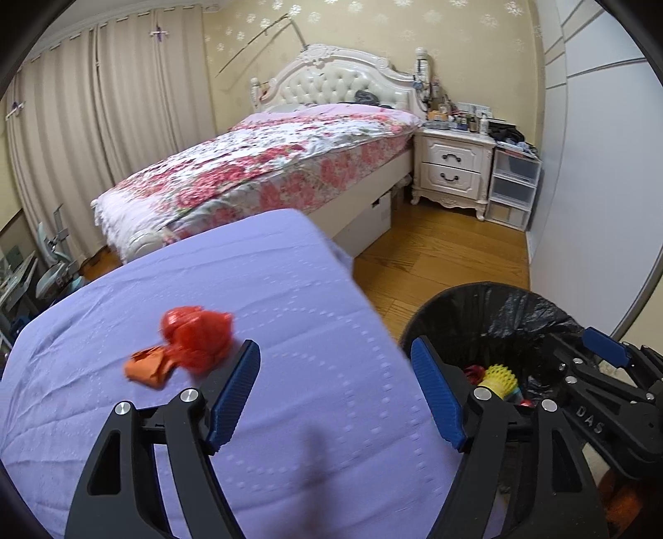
Depth estimate for the white nightstand, please. If something is missing from the image, reply "NOT_FOUND".
=> 137.4 centimeters
Estimate how far from the lens the purple-covered table at pixel (269, 299) is. If something is missing from the image, reply "NOT_FOUND".
=> 22.4 centimeters
Can you see the black bag? (yes/no)
=> yes
Is the spot at (162, 285) nearer to the point the photo was taken from than the floral cover at pixel (265, 166)? (yes/no)
If something is missing from the image, reply "NOT_FOUND".
=> yes
